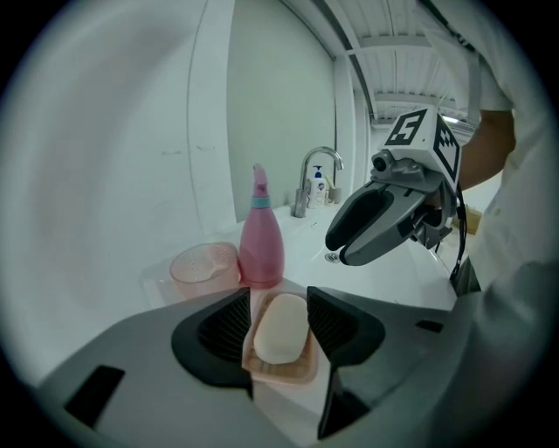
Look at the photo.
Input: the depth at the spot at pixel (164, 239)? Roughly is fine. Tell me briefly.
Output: About 22cm from the camera.
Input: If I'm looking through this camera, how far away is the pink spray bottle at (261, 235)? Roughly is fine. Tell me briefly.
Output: Maybe 19cm.
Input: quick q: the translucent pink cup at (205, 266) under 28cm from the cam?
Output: Yes
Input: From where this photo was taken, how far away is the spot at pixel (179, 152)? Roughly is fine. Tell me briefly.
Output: About 21cm.
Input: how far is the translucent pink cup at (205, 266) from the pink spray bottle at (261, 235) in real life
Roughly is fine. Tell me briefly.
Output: Around 9cm, point to point.
